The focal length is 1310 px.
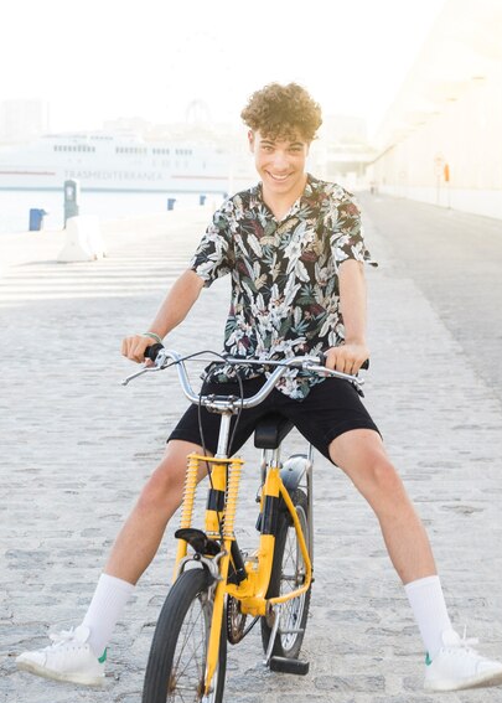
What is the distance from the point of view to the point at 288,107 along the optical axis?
373 cm

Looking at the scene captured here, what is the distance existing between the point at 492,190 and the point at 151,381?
41.6 metres

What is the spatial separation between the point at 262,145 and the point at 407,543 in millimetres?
1204

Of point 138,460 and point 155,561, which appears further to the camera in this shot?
point 138,460

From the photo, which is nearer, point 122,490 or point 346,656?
point 346,656

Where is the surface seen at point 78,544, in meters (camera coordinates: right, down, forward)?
(-0.72, 0.81, 5.52)

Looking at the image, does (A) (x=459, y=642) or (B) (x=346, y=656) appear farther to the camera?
(B) (x=346, y=656)

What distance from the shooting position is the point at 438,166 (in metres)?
65.2

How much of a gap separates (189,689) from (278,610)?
76cm

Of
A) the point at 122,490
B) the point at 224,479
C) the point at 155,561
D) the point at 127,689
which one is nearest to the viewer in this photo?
the point at 224,479

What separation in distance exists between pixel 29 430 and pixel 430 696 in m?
4.77

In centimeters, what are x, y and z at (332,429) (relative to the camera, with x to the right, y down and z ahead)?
(22, 21, 358)

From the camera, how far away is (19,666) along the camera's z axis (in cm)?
348

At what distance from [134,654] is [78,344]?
8.45 metres

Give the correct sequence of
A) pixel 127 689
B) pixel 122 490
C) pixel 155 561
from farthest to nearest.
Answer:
pixel 122 490 → pixel 155 561 → pixel 127 689

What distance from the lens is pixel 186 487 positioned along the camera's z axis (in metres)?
3.26

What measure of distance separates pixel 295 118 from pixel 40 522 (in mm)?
2819

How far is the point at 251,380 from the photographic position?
3.68 metres

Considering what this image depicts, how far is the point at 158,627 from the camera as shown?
3042mm

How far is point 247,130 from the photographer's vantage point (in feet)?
12.8

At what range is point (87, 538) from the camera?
5.61 metres

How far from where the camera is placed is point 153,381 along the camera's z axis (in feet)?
34.4

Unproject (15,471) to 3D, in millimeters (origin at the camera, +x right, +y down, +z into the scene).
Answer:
(-1262, 644, 7035)
